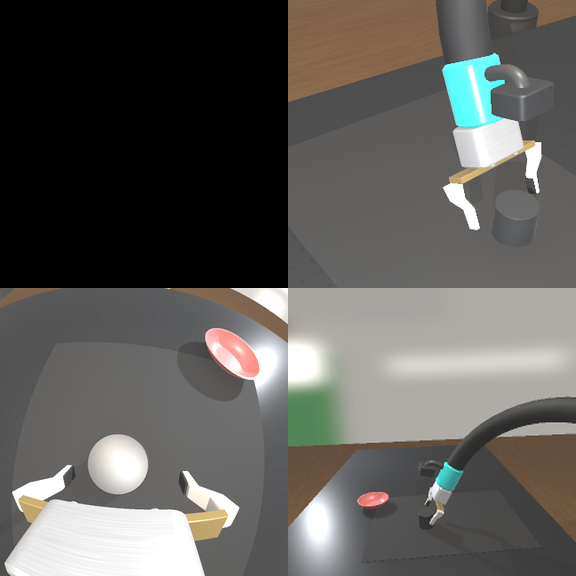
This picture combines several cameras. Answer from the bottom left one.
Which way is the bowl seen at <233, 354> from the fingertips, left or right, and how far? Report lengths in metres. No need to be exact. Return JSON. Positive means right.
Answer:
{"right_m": 0.16}
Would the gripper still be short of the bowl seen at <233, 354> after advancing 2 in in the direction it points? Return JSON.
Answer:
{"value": true}
